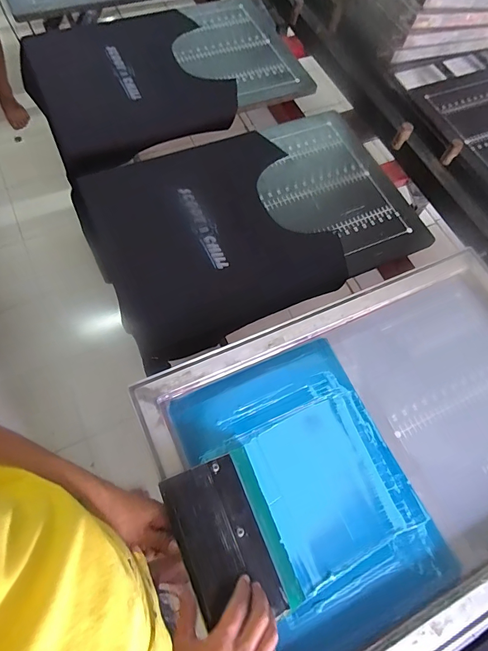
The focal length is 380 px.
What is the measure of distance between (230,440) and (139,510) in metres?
0.156

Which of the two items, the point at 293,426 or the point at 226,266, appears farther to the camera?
the point at 226,266

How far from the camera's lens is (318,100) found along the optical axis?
0.978 m

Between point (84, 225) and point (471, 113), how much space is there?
925mm

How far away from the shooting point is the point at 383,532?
52.9 cm

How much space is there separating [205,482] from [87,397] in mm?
1307

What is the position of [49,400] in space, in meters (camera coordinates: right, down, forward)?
(-0.812, 0.312, 1.590)

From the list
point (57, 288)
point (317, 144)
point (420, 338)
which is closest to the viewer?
point (420, 338)

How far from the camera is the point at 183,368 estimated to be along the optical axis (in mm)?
579

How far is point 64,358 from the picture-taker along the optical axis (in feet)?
5.288

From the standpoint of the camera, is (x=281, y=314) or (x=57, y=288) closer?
(x=281, y=314)

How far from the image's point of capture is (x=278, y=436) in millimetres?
572

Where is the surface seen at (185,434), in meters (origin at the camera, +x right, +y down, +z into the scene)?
(-0.087, 0.161, 0.559)

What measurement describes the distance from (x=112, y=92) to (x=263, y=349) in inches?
27.37

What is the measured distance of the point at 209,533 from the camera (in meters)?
0.482

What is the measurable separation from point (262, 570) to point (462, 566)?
27.6 cm

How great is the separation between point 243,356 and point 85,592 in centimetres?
35.1

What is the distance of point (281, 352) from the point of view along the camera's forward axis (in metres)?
0.626

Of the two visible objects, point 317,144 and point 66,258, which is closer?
point 317,144

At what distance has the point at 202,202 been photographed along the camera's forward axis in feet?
2.453

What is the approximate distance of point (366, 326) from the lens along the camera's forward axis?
66.2 centimetres

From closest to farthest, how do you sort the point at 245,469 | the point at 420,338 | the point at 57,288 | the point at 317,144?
the point at 245,469 → the point at 420,338 → the point at 317,144 → the point at 57,288

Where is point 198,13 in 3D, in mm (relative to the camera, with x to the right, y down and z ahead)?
(-114, -786, 955)
